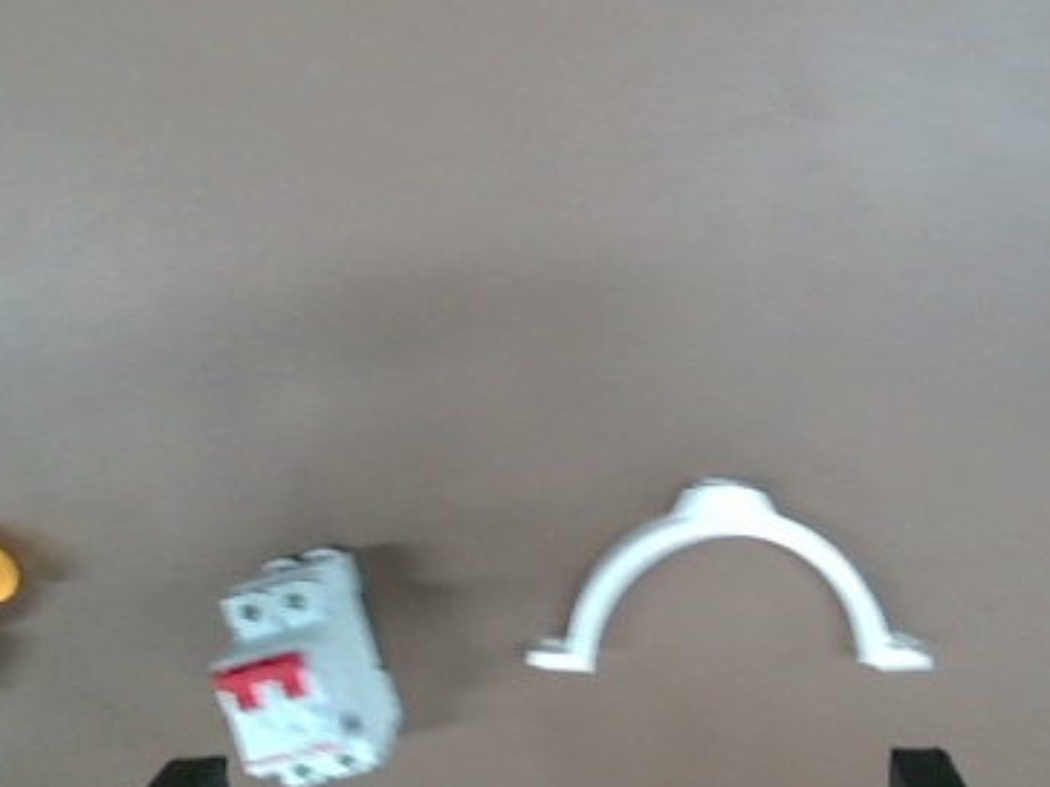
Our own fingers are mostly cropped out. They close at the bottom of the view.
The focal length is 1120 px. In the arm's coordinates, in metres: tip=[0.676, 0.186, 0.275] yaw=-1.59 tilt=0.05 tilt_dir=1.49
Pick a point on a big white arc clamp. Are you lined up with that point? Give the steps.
Big white arc clamp: pixel (715, 507)
Going straight down, the gripper lands at: (636, 436)
Error right in the image: about 0.031 m
Error up in the image: about -0.027 m
Image right, in the arm's axes = (cos(yaw), sin(yaw)) = (cos(-1.59), sin(-1.59)) = (-0.019, -1.000)
Image up, in the arm's axes = (-sin(yaw), cos(yaw)) = (1.000, -0.019)
Move = error right * image right + error up * image up = 0.031 * (-0.019, -1.000) + (-0.027) * (1.000, -0.019) = (-0.028, -0.030) m
Target = tip + move = (0.676, 0.186) + (-0.028, -0.030) = (0.648, 0.156) m
Length of the move = sqrt((-0.028)^2 + (-0.030)^2) = 0.041 m
Lined up (within 0.02 m)? 0.041 >= 0.02, so no
